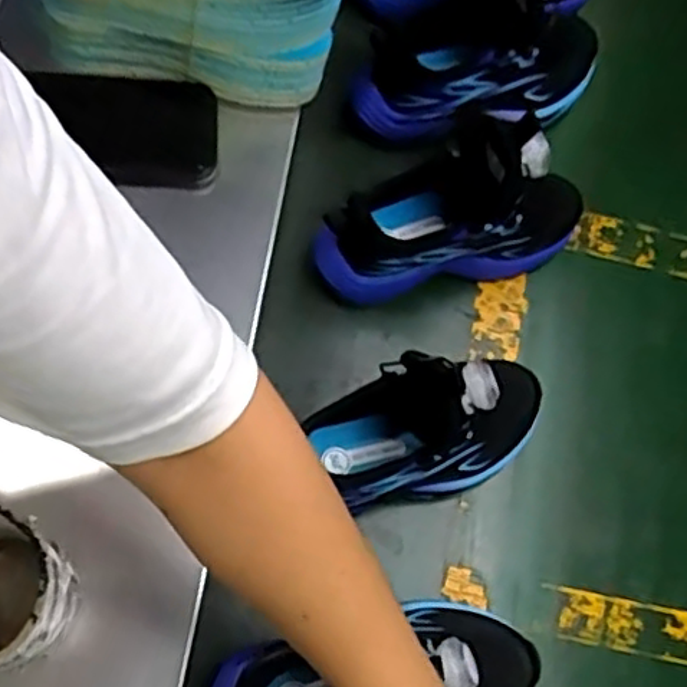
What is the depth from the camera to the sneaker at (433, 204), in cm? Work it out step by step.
Opposite edges: (324, 288), (548, 143)
Actual size across the view: about 18.5 cm
Size in the image = sqrt((548 - 324)^2 + (288 - 143)^2) = 267 px
Focal length: about 820 px
Distance from the camera = focal length * actual size / size in the image = 820 * 18.5 / 267 = 56.8 cm
